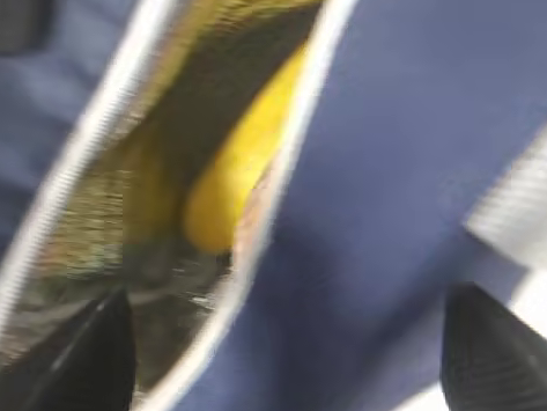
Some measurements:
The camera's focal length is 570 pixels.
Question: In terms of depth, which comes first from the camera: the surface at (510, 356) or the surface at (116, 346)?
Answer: The surface at (510, 356).

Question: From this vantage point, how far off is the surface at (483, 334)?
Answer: 3.8 inches.

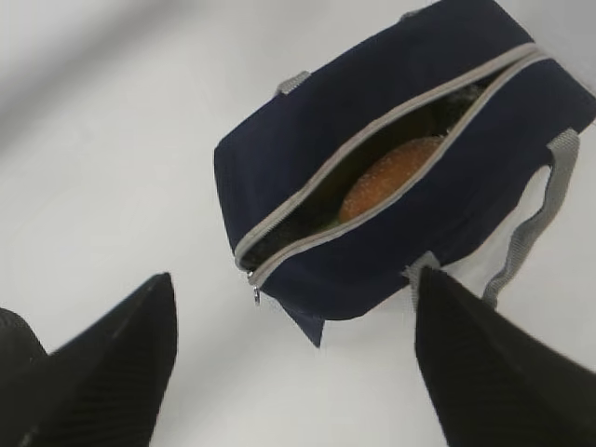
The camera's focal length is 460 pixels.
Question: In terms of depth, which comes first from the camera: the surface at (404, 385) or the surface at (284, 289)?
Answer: The surface at (284, 289).

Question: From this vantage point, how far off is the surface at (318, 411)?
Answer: 15.6 inches.

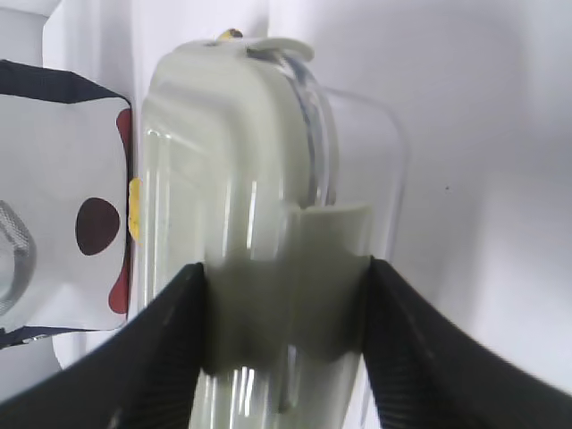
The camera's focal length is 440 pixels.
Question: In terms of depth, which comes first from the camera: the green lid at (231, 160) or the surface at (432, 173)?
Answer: The green lid at (231, 160).

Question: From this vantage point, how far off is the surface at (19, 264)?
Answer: 13.6 inches.

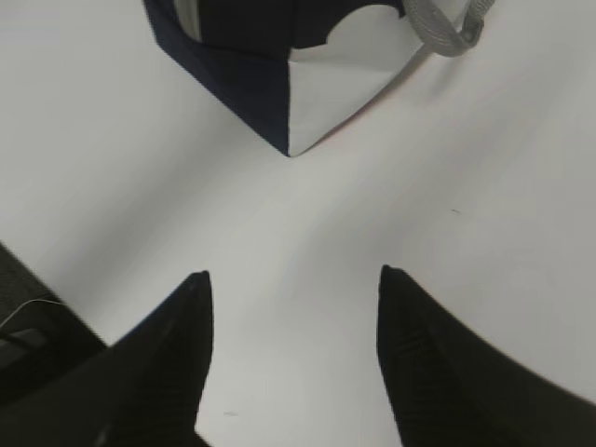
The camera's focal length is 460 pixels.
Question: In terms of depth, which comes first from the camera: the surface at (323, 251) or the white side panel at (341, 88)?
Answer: The white side panel at (341, 88).

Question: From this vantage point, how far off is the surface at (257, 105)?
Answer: 11.3 inches.

